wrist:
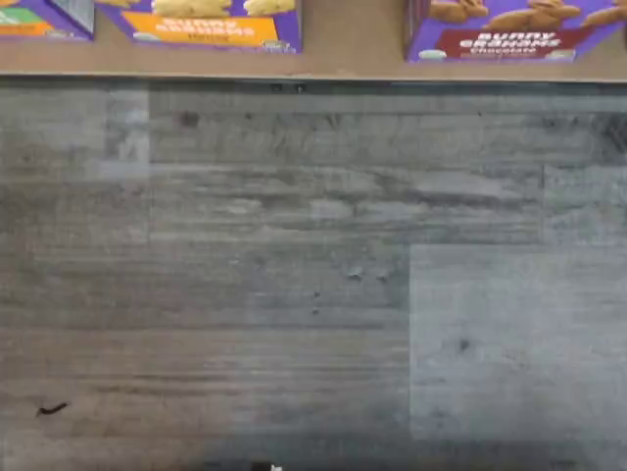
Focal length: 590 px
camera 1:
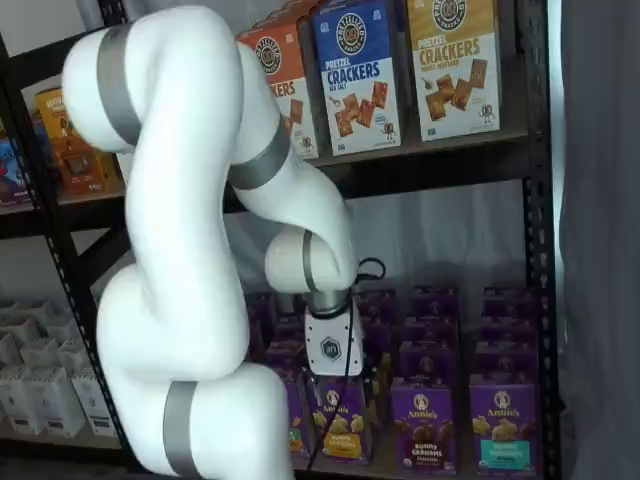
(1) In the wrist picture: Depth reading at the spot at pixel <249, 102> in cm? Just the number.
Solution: 56.1
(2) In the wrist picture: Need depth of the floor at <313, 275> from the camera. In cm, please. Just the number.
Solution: 56.3
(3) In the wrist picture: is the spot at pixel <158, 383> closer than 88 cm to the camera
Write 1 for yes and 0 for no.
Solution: 1
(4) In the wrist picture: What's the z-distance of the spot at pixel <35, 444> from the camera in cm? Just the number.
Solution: 56.6
